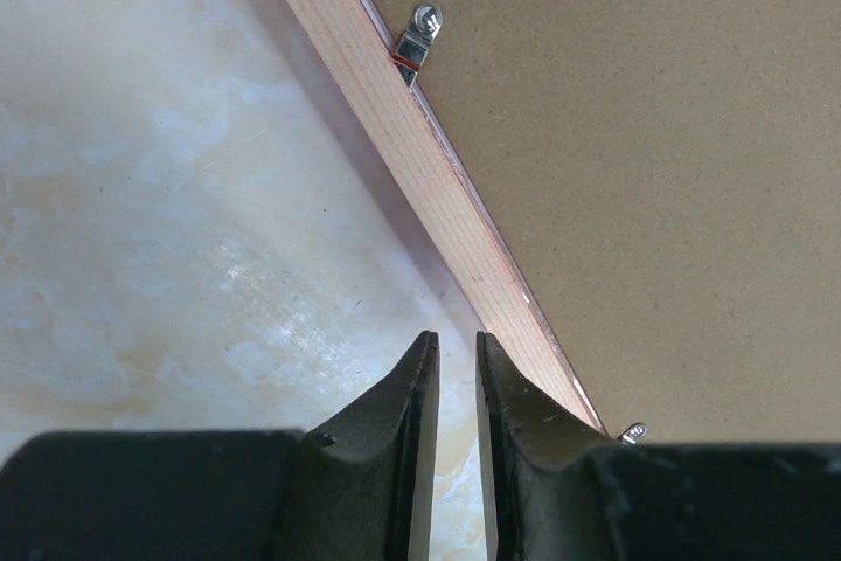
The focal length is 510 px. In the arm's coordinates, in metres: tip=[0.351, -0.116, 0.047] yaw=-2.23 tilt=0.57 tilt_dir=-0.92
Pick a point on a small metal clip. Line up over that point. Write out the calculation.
Small metal clip: at (425, 22)
Spot straight below the gripper: (442, 307)
Error right in the image: about -0.005 m
Error up in the image: about 0.088 m
Image right, in the arm's axes = (cos(yaw), sin(yaw)) = (cos(-2.23), sin(-2.23)) = (-0.612, -0.790)
Image up, in the arm's axes = (-sin(yaw), cos(yaw)) = (0.790, -0.612)
Move = error right * image right + error up * image up = -0.005 * (-0.612, -0.790) + 0.088 * (0.790, -0.612) = (0.073, -0.050) m
New position = tip + move = (0.351, -0.116) + (0.073, -0.050) = (0.424, -0.166) m
Length of the move = sqrt(0.073^2 + (-0.050)^2) = 0.088 m
Lined up to begin with (within 0.02 m)? 0.088 >= 0.02, so no
